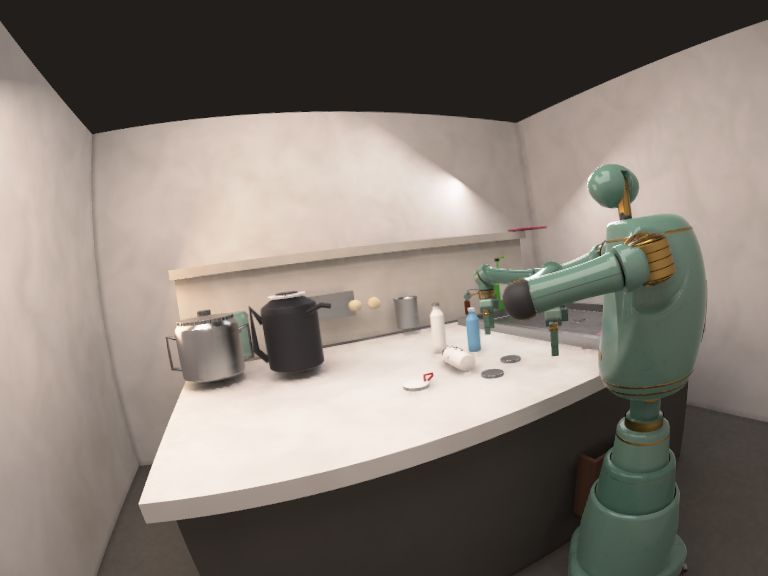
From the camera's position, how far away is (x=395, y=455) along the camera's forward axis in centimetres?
99.9

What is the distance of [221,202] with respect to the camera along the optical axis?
2.791m

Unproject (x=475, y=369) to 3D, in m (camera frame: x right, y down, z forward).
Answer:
(0.393, 0.350, 1.653)

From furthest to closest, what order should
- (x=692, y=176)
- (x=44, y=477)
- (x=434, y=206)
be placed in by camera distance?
1. (x=434, y=206)
2. (x=692, y=176)
3. (x=44, y=477)

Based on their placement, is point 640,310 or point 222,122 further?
point 222,122

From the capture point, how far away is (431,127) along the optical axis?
343.5cm

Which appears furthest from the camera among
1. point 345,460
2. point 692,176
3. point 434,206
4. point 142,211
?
point 434,206

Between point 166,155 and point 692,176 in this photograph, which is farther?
point 166,155

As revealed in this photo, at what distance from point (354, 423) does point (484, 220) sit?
285.3 cm

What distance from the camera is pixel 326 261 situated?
2600 millimetres

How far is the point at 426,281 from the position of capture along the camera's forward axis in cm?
287.5

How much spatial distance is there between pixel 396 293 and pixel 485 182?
163.3 cm

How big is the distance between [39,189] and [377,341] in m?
2.246

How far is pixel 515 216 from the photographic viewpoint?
3.801 meters

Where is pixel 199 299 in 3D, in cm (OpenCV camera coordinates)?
(-115.0, 7.2, 229.8)

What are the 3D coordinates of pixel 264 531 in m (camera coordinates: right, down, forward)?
(-0.338, 0.688, 0.944)

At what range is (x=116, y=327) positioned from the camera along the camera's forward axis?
2.503 metres

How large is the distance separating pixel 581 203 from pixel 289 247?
2.561m

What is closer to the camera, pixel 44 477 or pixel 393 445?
pixel 393 445

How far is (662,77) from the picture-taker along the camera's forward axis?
2.167 m

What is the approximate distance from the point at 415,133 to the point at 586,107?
1572 millimetres

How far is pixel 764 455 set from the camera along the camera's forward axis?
1422mm

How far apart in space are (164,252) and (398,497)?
8.036ft
